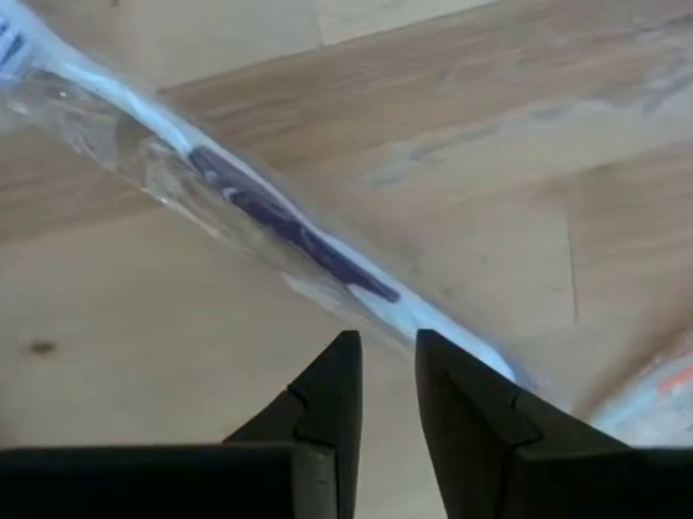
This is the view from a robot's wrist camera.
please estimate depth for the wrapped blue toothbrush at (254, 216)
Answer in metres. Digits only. 0.122
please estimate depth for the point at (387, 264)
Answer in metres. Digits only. 0.131
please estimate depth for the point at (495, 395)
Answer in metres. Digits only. 0.073
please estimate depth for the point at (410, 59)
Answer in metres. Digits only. 0.114
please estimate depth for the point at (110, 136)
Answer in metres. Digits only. 0.111
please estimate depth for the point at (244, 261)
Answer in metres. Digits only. 0.126
